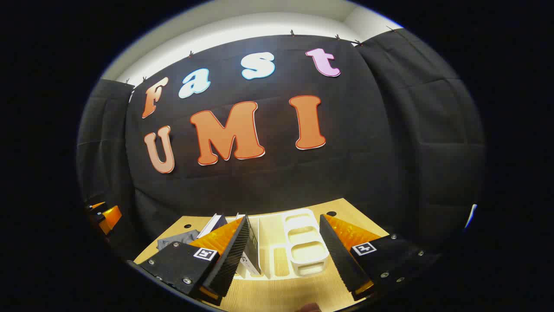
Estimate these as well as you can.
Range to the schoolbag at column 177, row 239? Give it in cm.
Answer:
47.5 cm or so.
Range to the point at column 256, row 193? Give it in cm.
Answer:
73.2 cm or so.
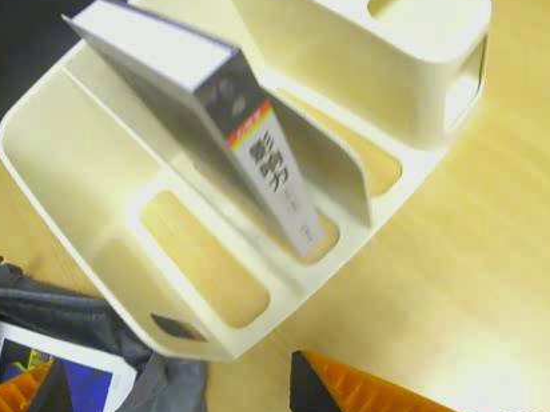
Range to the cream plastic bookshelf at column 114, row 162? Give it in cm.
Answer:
37.6 cm or so.
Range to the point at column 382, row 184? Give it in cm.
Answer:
38.4 cm or so.
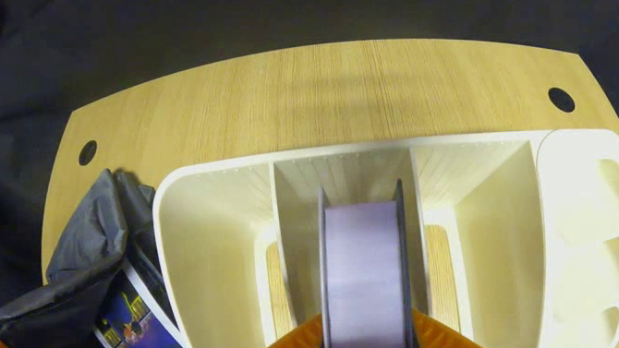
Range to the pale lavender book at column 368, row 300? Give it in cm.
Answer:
11.1 cm or so.
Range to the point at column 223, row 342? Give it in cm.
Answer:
21.1 cm or so.
